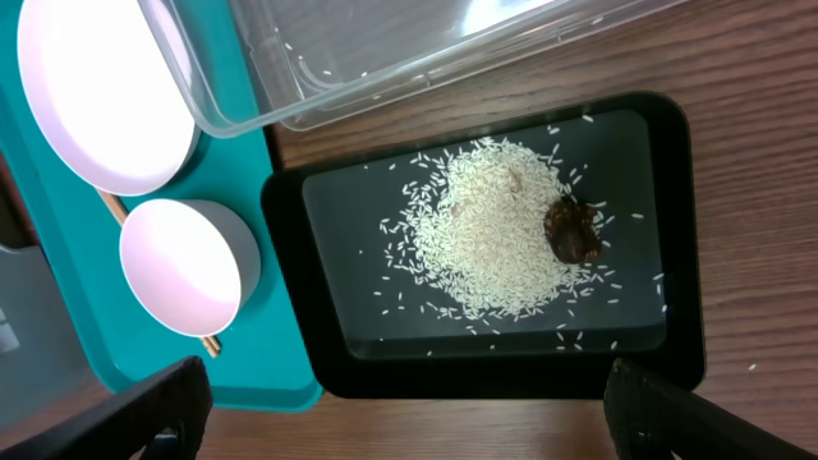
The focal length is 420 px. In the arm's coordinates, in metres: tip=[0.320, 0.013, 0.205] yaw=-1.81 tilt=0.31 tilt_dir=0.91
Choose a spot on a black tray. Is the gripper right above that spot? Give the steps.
Black tray: pixel (327, 199)
Going straight down, the gripper lands at: (492, 192)
Gap right in the image ≈ -0.127 m
Gap up in the image ≈ -0.015 m
Image right, in the arm's axes = (cos(yaw), sin(yaw)) = (cos(-1.81), sin(-1.81)) = (-0.237, -0.972)
Image up, in the arm's axes = (-sin(yaw), cos(yaw)) = (0.972, -0.237)
Move = gap right × image right + gap up × image up = -0.127 × (-0.237, -0.972) + (-0.015) × (0.972, -0.237) = (0.016, 0.127) m
Target = tip + move = (0.320, 0.013) + (0.016, 0.127) = (0.336, 0.140) m
Distance to move = √(0.016² + 0.127²) = 0.128 m
Lined up (within 0.02 m)? 0.128 ≥ 0.02, so no
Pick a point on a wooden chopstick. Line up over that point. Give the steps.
Wooden chopstick: pixel (111, 202)
Going straight down, the gripper lands at: (492, 192)
Gap right in the image ≈ -0.356 m
Gap up in the image ≈ -0.032 m
Image right, in the arm's axes = (cos(yaw), sin(yaw)) = (cos(-1.81), sin(-1.81)) = (-0.237, -0.972)
Image up, in the arm's axes = (-sin(yaw), cos(yaw)) = (0.972, -0.237)
Move = gap right × image right + gap up × image up = -0.356 × (-0.237, -0.972) + (-0.032) × (0.972, -0.237) = (0.053, 0.354) m
Target = tip + move = (0.320, 0.013) + (0.053, 0.354) = (0.373, 0.367) m
Distance to move = √(0.053² + 0.354²) = 0.358 m
Lined up already (within 0.02 m)? 0.358 ≥ 0.02, so no
